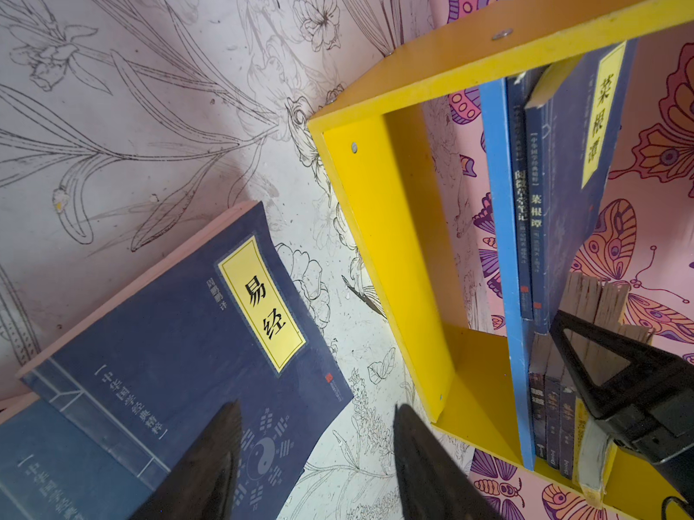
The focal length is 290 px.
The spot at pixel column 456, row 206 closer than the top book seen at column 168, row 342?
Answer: nope
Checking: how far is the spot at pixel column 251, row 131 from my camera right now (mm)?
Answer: about 205 mm
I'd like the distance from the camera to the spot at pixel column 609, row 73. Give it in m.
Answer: about 0.226 m
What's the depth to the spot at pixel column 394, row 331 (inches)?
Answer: about 15.4 in
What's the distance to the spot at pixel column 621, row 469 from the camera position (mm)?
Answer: about 415 mm
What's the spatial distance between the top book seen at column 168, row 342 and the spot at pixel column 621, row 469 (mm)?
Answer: about 553 mm
